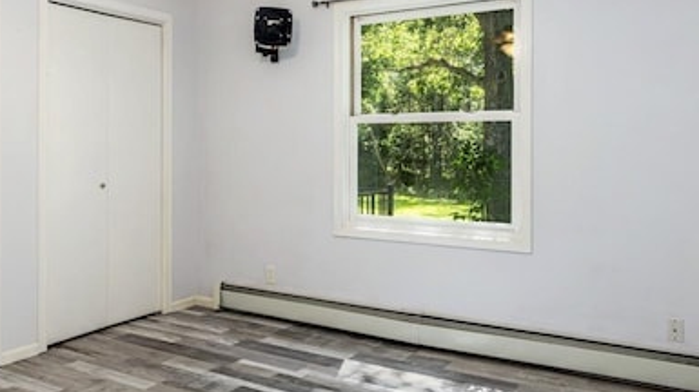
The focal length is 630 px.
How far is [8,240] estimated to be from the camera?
139 inches

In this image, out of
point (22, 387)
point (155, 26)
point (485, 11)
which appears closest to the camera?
point (22, 387)

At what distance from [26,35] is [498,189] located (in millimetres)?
2918

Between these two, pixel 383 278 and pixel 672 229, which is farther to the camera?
pixel 383 278

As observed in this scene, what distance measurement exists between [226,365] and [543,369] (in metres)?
1.76

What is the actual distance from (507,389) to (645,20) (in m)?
2.01

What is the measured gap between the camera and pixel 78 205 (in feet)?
13.1

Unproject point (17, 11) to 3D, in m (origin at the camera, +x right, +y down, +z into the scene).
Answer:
(-1.91, -1.06, 3.51)

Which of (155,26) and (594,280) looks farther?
(155,26)

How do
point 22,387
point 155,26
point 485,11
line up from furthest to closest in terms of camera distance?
point 155,26
point 485,11
point 22,387

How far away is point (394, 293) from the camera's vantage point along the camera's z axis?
13.3ft

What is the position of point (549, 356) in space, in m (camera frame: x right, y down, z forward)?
(1.09, 0.88, 3.52)

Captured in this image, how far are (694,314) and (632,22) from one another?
4.95 ft

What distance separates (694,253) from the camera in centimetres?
321

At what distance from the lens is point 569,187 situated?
350cm

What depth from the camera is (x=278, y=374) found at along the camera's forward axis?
3.43m

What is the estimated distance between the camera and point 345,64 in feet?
13.8

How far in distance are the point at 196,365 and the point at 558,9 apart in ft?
9.24

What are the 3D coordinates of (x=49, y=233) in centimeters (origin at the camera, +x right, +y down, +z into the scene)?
(-185, 23, 380)

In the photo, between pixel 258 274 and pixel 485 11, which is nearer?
pixel 485 11

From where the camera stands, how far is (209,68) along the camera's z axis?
15.5ft

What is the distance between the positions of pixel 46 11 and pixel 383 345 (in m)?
2.89

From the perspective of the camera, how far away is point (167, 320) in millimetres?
4454
